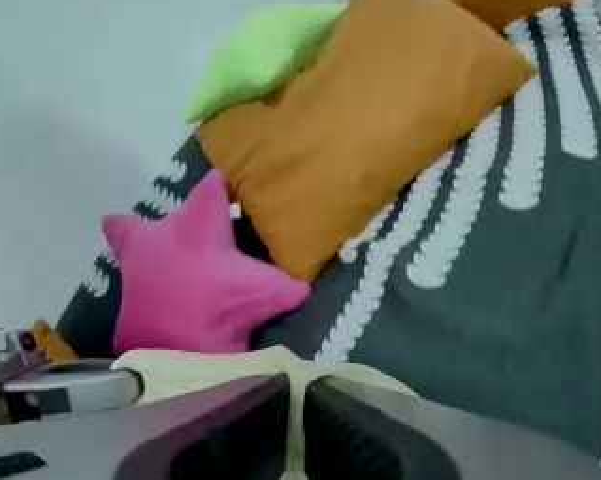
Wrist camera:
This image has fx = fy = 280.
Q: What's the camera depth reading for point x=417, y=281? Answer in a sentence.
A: In camera coordinates, point x=417, y=281 has a depth of 0.318 meters.
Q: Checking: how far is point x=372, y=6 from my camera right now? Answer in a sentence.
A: The camera sees point x=372, y=6 at a depth of 0.396 meters.
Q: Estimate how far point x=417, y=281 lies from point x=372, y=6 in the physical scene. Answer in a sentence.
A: Point x=372, y=6 and point x=417, y=281 are 0.451 meters apart.
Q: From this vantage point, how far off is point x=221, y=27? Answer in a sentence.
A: The camera is separated from point x=221, y=27 by 0.668 meters.
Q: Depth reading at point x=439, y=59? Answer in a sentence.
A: The camera depth at point x=439, y=59 is 0.359 meters.
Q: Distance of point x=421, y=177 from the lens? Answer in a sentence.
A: Point x=421, y=177 sits 0.419 meters from the camera.
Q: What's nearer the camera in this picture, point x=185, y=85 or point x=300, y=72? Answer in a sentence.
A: When point x=185, y=85 and point x=300, y=72 are compared by distance to the camera, the closer is point x=300, y=72.
